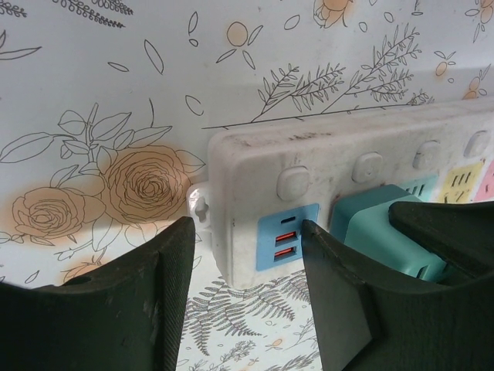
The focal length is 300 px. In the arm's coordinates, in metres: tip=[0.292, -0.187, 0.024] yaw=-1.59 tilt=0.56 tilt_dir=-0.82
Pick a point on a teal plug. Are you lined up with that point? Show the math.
Teal plug: pixel (360, 226)
Where the gripper would land: (246, 224)
Gap right in the picture ≈ 0.041 m
Gap up in the picture ≈ 0.007 m
Picture right, in the arm's axes = (cos(yaw), sin(yaw)) = (cos(-1.59), sin(-1.59)) = (-0.019, -1.000)
Picture up, in the arm's axes = (-sin(yaw), cos(yaw)) = (1.000, -0.019)
Move = gap right * picture right + gap up * picture up = 0.041 * (-0.019, -1.000) + 0.007 * (1.000, -0.019) = (0.006, -0.041) m
Target = tip + move = (0.292, -0.187) + (0.006, -0.041) = (0.298, -0.228) m
Distance to move = sqrt(0.006^2 + (-0.041)^2) = 0.041 m
Lined up (within 0.02 m)? 0.041 >= 0.02, so no
